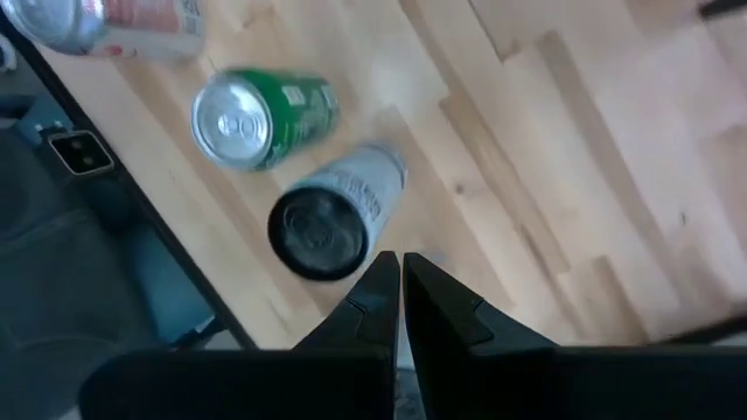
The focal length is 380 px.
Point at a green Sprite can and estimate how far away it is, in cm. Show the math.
Location: (265, 111)
Endpoints: (265, 70), (265, 168)
Apparent span = 168 - 70 = 98 px
Real span ≈ 5.9 cm
Depth = focal length · real span / apparent span = 380 · 5.9 / 98 = 22.9 cm
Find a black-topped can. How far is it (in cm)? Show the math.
Location: (330, 214)
Endpoints: (309, 176), (375, 241)
Apparent span = √((375 - 309)² + (241 - 176)²) = 93 px
Real span ≈ 4.7 cm
Depth = focal length · real span / apparent span = 380 · 4.7 / 93 = 19.2 cm
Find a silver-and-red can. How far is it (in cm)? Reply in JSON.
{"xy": [152, 29], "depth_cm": 27.5}
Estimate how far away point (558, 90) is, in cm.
28.9
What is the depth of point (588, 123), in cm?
29.1
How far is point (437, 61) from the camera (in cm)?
30.1
